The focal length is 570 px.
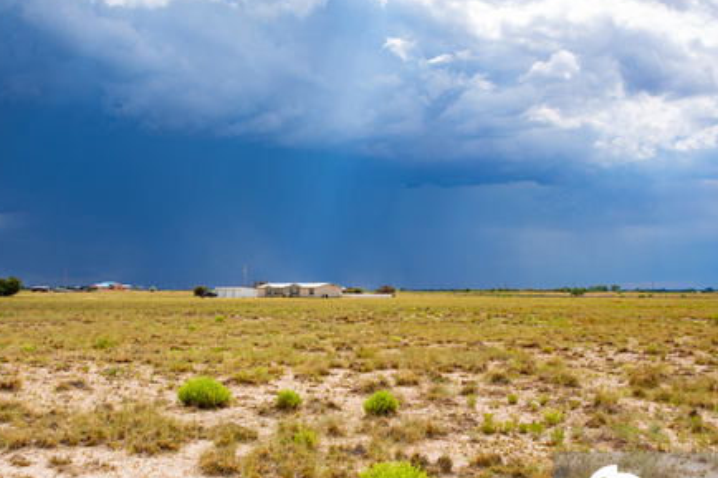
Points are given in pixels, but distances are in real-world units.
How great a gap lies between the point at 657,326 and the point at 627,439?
2828 centimetres

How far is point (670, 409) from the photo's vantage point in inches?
560

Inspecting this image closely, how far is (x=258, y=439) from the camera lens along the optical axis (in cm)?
1087

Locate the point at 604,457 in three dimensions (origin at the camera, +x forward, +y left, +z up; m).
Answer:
(10.16, -4.13, -3.77)

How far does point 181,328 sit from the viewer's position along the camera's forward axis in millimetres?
33790

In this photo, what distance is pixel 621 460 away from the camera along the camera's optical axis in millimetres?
10047

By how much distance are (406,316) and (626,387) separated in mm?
31130

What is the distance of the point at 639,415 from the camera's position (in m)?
13.4

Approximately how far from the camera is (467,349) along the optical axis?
24.2m

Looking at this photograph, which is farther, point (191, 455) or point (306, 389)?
point (306, 389)

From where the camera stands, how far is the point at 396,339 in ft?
92.8

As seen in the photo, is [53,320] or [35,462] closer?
[35,462]

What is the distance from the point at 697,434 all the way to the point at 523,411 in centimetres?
339

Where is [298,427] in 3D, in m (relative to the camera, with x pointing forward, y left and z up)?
(11.54, 1.29, -3.93)

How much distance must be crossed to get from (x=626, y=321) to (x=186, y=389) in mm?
36345

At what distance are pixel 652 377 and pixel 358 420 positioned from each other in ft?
32.3

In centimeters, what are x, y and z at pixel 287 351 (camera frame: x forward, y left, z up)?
(2325, 307, -474)

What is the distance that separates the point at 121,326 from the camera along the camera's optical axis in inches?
1330

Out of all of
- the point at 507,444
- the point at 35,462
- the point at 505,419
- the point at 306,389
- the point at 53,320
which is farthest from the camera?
the point at 53,320

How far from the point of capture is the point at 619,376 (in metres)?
18.8

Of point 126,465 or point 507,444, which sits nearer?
point 126,465

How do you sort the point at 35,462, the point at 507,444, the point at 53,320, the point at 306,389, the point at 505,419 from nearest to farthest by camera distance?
the point at 35,462
the point at 507,444
the point at 505,419
the point at 306,389
the point at 53,320

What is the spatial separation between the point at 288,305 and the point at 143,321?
3451 cm
